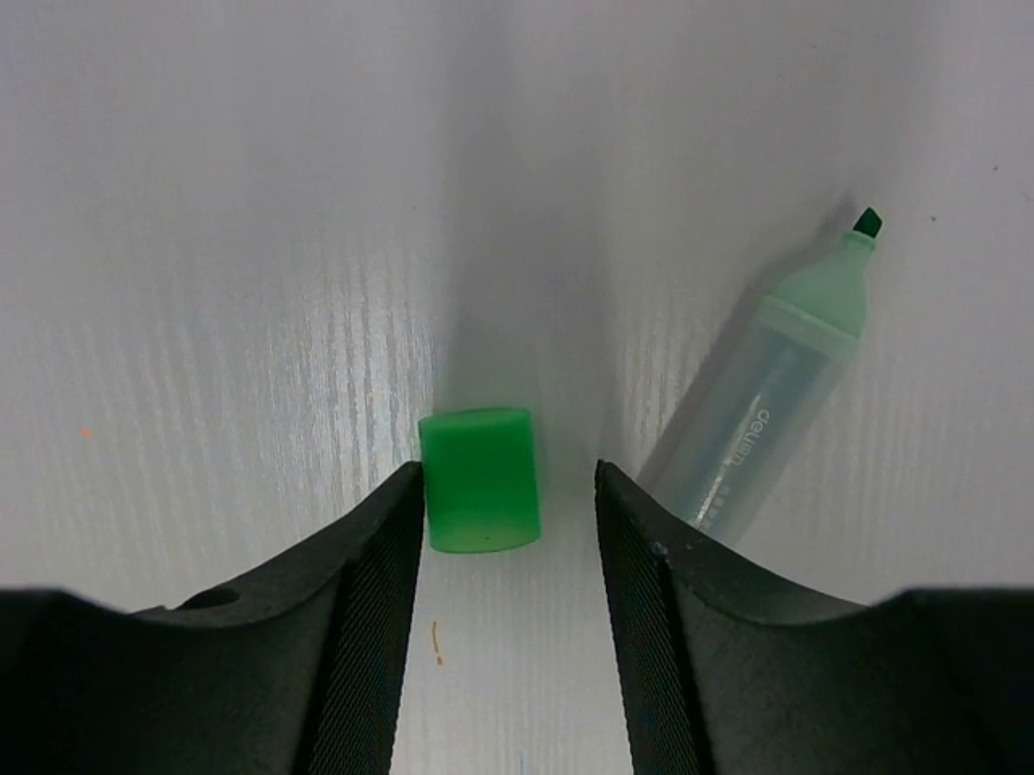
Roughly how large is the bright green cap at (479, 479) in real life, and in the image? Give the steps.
Physical size ≈ 3.3 cm
Endpoints: (473, 410), (487, 551)
Size in the image = √((487 - 473)² + (551 - 410)²) = 142 px
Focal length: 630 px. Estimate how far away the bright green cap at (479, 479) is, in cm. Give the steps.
Depth = focal length × physical size / size in the image = 630 × 3.3 / 142 = 14.6 cm
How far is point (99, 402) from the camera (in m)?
0.154
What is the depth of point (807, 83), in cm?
13.4
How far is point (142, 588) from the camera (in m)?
0.165
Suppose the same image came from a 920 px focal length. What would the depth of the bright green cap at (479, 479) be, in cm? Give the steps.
Depth = focal length × physical size / size in the image = 920 × 3.3 / 142 = 21.4 cm
